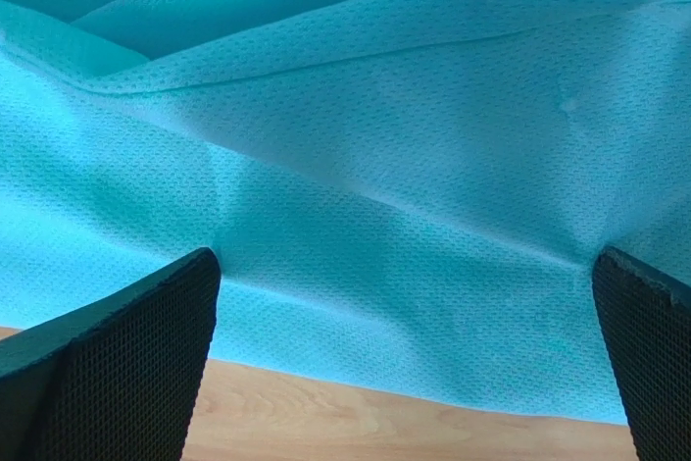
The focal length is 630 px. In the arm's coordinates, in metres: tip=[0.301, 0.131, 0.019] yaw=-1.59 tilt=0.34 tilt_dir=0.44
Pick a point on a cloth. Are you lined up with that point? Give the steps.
Cloth: pixel (401, 62)
Where the gripper would land: (410, 252)
Gap right in the image ~ -0.001 m
Gap up in the image ~ 0.048 m
Image right, in the arm's axes = (cos(yaw), sin(yaw)) = (cos(-1.59), sin(-1.59)) = (-0.019, -1.000)
Image up, in the arm's axes = (-sin(yaw), cos(yaw)) = (1.000, -0.019)
Move = gap right * image right + gap up * image up = -0.001 * (-0.019, -1.000) + 0.048 * (1.000, -0.019) = (0.048, 0.000) m
New position = tip + move = (0.301, 0.131) + (0.048, 0.000) = (0.349, 0.131) m
Distance to move = sqrt(0.048**2 + 0.000**2) = 0.048 m
Lined up (within 0.02 m)? 0.048 >= 0.02, so no
